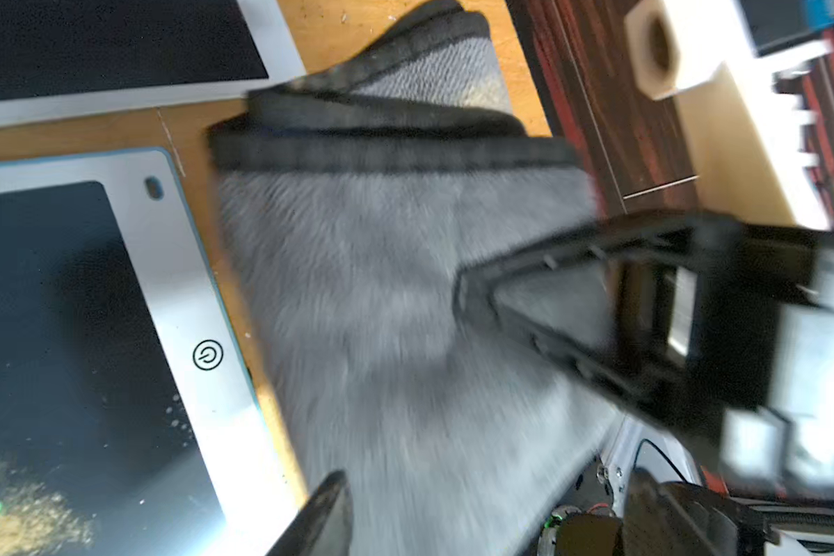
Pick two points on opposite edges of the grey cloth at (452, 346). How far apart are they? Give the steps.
Real size: about 15.8 cm
Edge pixels: (352, 58), (520, 540)
Size in pixels = sqrt((520 - 352)^2 + (540 - 58)^2) = 510 px
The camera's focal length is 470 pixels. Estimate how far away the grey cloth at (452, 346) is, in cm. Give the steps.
Depth = focal length * real size / size in pixels = 470 * 15.8 / 510 = 14.6 cm
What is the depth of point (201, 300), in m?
0.219
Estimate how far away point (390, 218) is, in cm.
14.0
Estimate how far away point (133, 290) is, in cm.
19.9
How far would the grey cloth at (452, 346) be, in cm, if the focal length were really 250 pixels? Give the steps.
Depth = focal length * real size / size in pixels = 250 * 15.8 / 510 = 7.7 cm
